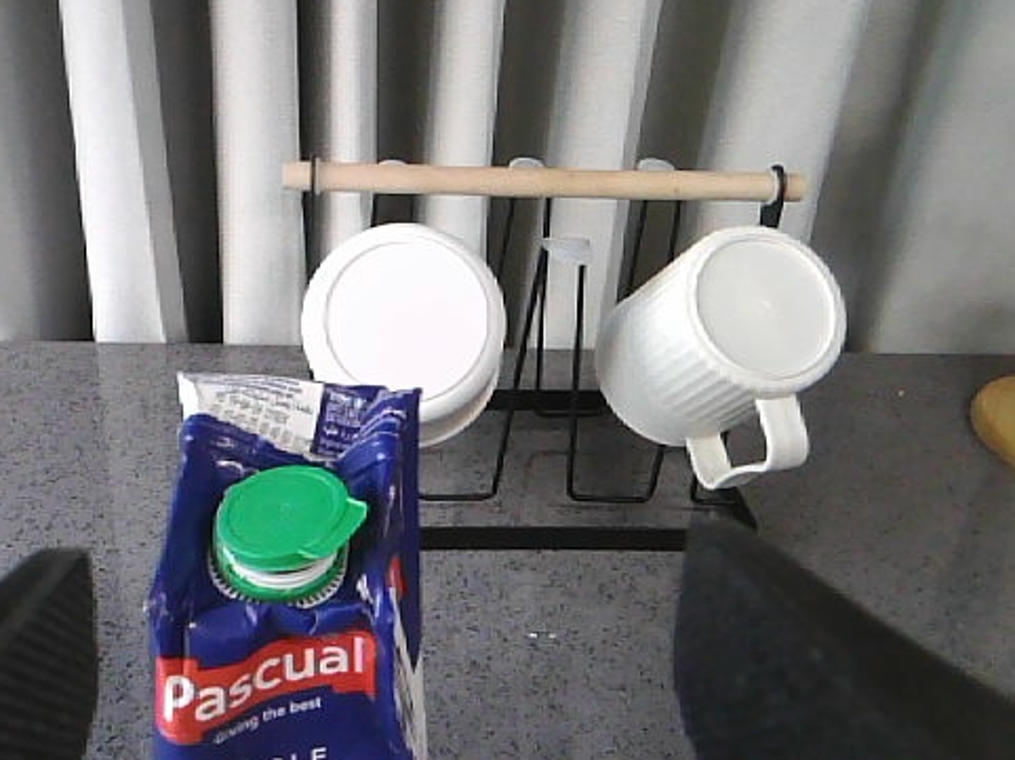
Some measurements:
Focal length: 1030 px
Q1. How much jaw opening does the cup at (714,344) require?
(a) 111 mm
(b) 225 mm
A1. (a)

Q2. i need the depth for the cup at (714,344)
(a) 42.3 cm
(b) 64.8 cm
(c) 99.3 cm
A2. (a)

